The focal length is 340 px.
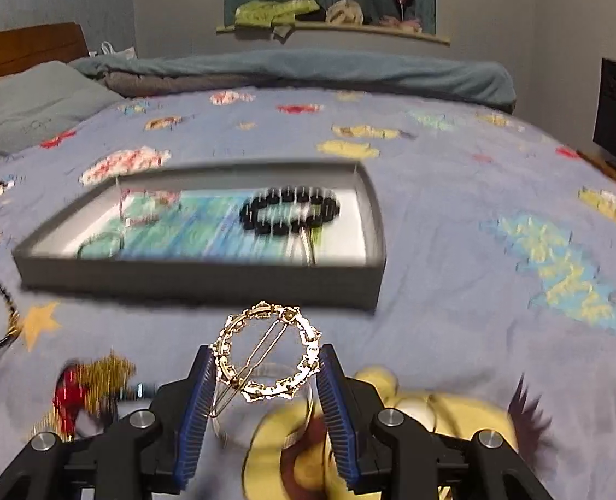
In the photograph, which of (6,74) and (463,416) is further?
(6,74)

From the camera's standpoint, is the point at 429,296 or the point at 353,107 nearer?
the point at 429,296

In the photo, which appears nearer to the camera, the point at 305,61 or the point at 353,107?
the point at 353,107

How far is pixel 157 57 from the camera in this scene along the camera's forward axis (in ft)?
6.742

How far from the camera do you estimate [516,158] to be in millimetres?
526

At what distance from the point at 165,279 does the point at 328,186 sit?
20.9cm

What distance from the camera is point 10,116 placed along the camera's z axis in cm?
64.6

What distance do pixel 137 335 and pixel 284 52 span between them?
1.246 m

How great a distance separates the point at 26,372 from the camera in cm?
15.4

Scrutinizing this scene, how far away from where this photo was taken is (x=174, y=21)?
6.238ft

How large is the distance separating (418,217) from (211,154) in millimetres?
337

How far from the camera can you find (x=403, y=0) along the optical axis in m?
2.101

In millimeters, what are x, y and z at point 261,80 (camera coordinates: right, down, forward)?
(-154, -636, 1133)

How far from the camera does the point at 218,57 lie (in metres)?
1.138

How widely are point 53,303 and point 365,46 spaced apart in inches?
93.31

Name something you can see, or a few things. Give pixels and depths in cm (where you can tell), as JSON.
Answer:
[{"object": "grey tray", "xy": [201, 282], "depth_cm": 19.2}, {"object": "gold ring clip", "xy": [265, 351]}]

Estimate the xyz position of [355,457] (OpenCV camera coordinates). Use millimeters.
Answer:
(12, 45, 64)

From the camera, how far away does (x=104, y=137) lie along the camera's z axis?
25.96 inches
